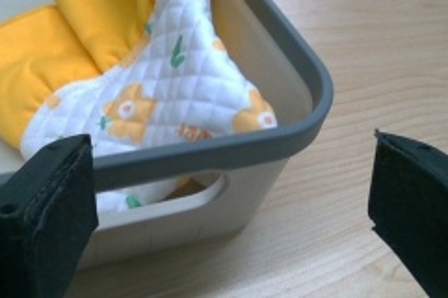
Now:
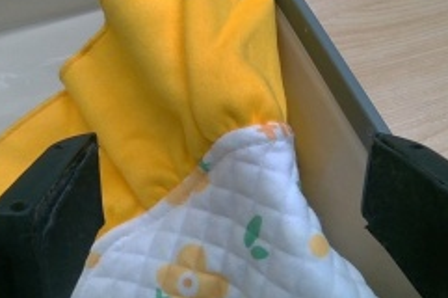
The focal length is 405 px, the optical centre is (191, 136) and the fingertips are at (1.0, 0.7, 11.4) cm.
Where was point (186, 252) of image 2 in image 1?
[129, 89]
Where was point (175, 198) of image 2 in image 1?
[125, 63]
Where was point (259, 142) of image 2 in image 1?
out of view
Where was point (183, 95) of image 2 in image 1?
out of view
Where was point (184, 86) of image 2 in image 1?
out of view
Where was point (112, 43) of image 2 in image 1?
out of view
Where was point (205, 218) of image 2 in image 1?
[145, 65]
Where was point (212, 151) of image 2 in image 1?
[155, 11]
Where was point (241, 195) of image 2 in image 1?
[171, 32]
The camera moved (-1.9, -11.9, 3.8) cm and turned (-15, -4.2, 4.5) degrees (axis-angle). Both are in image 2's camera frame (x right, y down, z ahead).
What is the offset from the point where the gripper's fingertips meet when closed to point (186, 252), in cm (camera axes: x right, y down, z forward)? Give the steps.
In image 1: (129, 89)
Lens distortion: small
With the camera's turn undone = (129, 89) rotated by (15, 4.2, -4.5) degrees = (148, -19)
Parallax in y = -19 − 252 = -271 px
Pixels from centre = -19 − 136 = -155 px
Depth = (focal length × move down − pixels from centre × move ahead) / parallax = (405 × (-11.9) − (-155) × 3.8) / (-271) = (-4819.5 − (-589)) / (-271) = -4230.5 / (-271) = 15.6 cm
Right of the camera = (x − centre x) × depth / focal length = (186 − 191) × 15.6 / 405 = -0.2 cm
Down from the camera = (y − centre y) × depth / focal length = (252 − 136) × 15.6 / 405 = 4.5 cm
From the fingertips = (right, down, depth) − fingertips = (-0.2, 4.5, 15.6) − (1.0, 0.7, 11.4) = (-1.2, 3.8, 4.2) cm
Between the fingers? no
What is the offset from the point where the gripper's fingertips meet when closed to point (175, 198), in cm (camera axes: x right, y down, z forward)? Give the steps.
In image 1: (125, 63)
Lens distortion: small
With the camera's turn undone = (125, 63) rotated by (15, 4.2, -4.5) degrees = (141, -48)
Parallax in y = -48 − 198 = -246 px
Pixels from centre = -48 − 136 = -184 px
Depth = (focal length × move down − pixels from centre × move ahead) / parallax = (405 × (-11.9) − (-184) × 3.8) / (-246) = (-4819.5 − (-699.2)) / (-246) = -4120.3 / (-246) = 16.7 cm
Right of the camera = (x − centre x) × depth / focal length = (175 − 191) × 16.7 / 405 = -0.7 cm
Down from the camera = (y − centre y) × depth / focal length = (198 − 136) × 16.7 / 405 = 2.6 cm
From the fingertips = (right, down, depth) − fingertips = (-0.7, 2.6, 16.7) − (1.0, 0.7, 11.4) = (-1.7, 1.9, 5.3) cm
Between the fingers? no
